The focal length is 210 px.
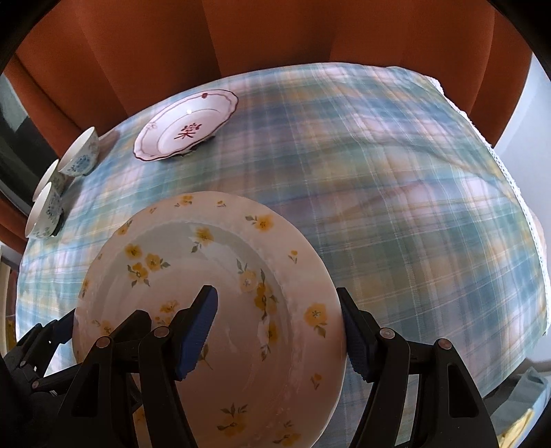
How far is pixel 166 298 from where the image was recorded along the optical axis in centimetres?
13.6

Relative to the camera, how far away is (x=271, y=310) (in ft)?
0.360

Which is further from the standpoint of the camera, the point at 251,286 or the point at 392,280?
the point at 392,280

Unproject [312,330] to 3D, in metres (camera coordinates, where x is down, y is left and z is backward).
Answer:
(0.043, -0.018, -0.089)

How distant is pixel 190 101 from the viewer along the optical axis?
29.6cm

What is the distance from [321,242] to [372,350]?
0.405 ft

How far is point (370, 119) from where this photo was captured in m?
0.249

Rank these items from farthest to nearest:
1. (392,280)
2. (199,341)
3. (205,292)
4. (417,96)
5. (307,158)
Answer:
(417,96) > (307,158) > (392,280) > (205,292) > (199,341)

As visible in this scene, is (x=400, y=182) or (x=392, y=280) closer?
(x=392, y=280)

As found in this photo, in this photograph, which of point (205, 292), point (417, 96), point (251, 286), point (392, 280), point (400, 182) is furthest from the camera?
point (417, 96)

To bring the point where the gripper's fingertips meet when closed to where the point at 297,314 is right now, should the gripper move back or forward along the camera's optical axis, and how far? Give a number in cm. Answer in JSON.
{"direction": "back", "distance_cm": 3.6}

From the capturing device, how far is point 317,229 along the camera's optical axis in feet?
0.620

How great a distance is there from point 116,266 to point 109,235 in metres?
0.144

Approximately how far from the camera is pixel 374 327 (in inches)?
3.03

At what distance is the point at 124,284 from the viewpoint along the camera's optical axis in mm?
133

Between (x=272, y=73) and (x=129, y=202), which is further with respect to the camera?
(x=272, y=73)

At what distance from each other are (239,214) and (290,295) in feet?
0.194

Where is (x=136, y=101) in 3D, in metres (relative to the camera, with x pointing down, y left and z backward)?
(-0.323, 0.328, -0.351)

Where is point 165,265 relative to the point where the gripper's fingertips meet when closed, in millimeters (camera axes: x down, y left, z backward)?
(-15, 82, -14)

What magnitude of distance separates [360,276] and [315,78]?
0.365 meters

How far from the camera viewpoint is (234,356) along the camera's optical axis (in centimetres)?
11.3

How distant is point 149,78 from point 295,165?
0.413 meters

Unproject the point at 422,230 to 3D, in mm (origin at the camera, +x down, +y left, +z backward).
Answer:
(-6, -145, -171)

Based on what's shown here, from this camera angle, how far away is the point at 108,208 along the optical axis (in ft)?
0.824

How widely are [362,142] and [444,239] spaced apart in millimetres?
147

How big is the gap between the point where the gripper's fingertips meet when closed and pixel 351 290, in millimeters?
72

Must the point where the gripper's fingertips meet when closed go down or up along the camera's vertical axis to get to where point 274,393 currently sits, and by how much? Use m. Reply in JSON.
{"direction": "down", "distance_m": 0.042}
